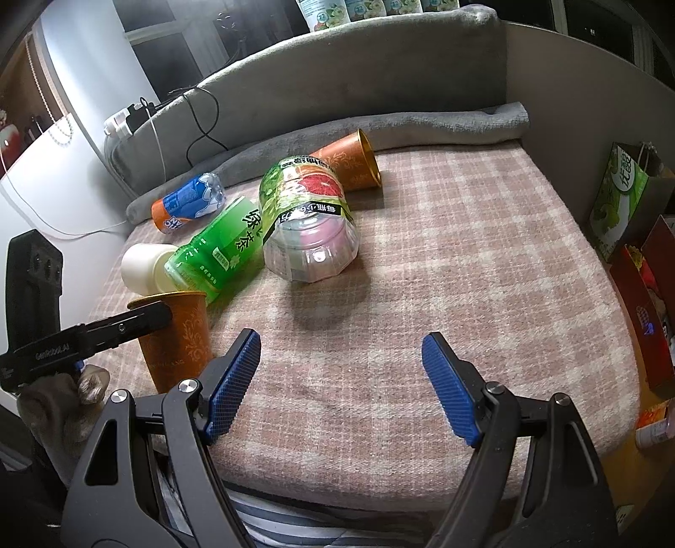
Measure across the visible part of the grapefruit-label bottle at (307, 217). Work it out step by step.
Physical size ~ 11.9 cm
Edge pixels: (302, 155), (314, 282)
Apparent size = sqrt((314 - 302)**2 + (282 - 155)**2) = 128 px
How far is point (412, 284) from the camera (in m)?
0.206
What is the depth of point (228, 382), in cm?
7.8
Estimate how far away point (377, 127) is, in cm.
32.1
